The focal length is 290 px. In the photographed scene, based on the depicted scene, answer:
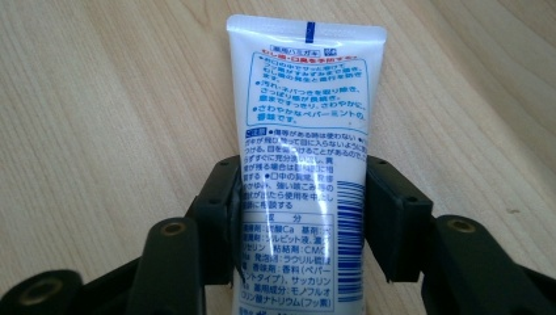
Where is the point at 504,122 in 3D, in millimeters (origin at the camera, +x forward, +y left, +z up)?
(117, -94, 15)

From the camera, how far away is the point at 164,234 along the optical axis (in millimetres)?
64

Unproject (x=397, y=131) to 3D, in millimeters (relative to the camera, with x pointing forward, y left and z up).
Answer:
(116, -49, 11)

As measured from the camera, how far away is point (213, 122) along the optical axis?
0.115m

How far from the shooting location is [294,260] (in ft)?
0.243

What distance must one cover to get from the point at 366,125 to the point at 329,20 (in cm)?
6.3

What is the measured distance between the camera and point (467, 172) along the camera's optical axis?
0.113 metres

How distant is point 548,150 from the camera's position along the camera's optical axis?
0.115m

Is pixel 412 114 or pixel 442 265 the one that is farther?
pixel 412 114

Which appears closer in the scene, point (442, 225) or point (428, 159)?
point (442, 225)

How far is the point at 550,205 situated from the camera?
112 mm

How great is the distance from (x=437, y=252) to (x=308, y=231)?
3.0 centimetres

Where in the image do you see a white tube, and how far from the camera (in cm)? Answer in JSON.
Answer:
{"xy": [302, 163], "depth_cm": 7.9}

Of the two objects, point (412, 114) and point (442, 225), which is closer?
point (442, 225)

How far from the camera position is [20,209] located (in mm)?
109

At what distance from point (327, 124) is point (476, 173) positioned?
75 mm

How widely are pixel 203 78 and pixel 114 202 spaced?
0.061m

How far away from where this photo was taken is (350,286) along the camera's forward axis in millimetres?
75
